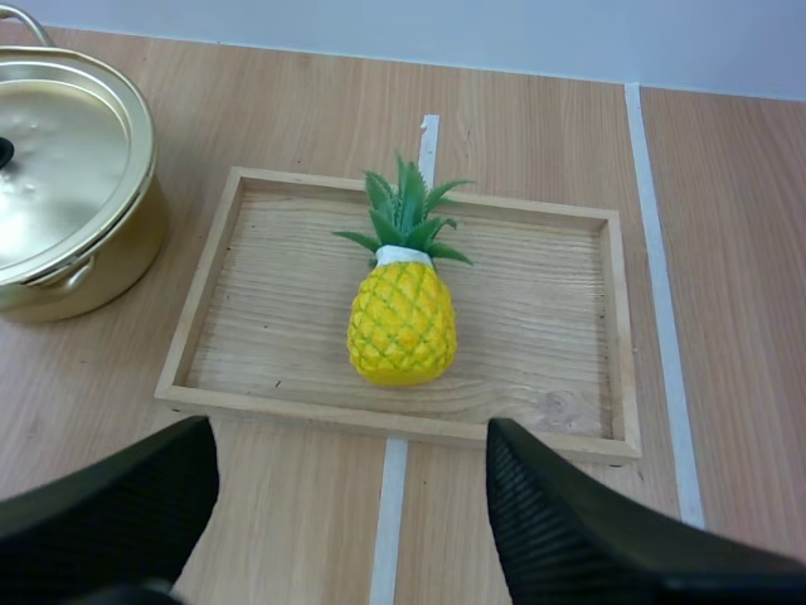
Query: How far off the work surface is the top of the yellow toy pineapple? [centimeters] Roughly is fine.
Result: Approximately 7 centimeters
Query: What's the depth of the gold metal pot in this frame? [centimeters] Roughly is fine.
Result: Approximately 26 centimeters
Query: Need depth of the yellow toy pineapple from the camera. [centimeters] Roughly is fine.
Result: Approximately 24 centimeters
